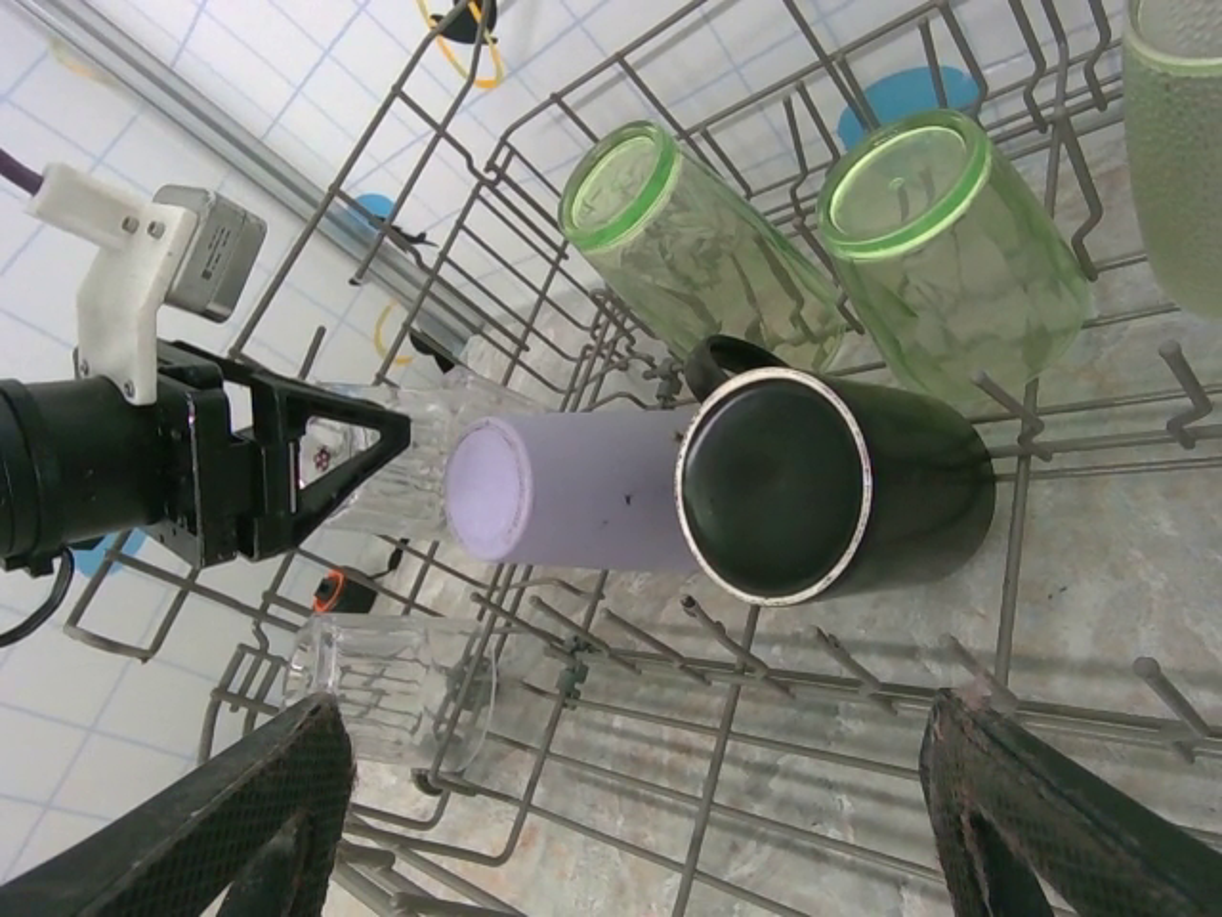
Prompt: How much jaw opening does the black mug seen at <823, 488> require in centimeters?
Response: about 7.5cm

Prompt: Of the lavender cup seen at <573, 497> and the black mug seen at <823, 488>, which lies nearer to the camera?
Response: the black mug

